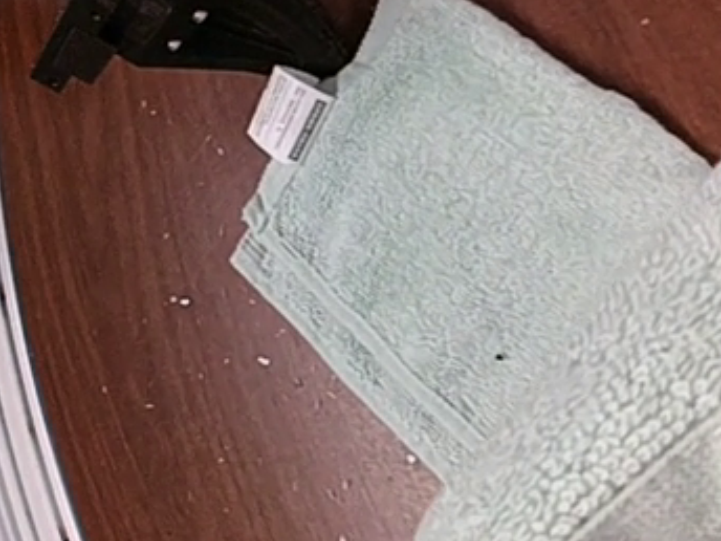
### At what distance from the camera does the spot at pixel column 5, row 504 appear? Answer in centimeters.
The spot at pixel column 5, row 504 sits about 37 centimeters away.

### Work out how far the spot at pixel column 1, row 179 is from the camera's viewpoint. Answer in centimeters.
That's 40 centimeters.

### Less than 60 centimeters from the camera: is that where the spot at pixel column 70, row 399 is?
yes

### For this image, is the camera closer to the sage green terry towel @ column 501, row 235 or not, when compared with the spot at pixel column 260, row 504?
yes

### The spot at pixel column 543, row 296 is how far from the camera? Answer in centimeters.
21 centimeters, roughly.

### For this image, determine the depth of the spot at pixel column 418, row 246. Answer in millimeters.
Roughly 240 millimeters.

